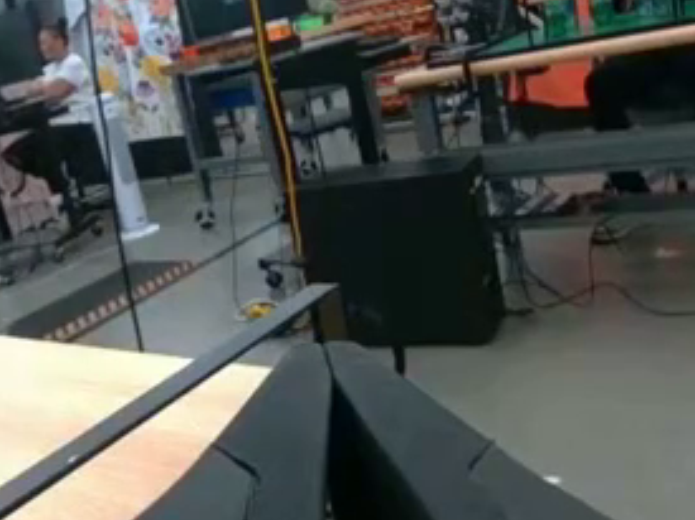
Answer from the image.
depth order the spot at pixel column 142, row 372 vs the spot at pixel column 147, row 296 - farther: spot at pixel column 147, row 296
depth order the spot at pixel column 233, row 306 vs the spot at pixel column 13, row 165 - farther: spot at pixel column 13, row 165
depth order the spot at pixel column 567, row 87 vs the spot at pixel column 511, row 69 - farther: spot at pixel column 567, row 87
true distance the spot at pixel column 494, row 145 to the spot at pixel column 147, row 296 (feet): 5.3
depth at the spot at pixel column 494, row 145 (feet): 9.2
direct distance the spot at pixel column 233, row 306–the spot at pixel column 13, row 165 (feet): 6.2
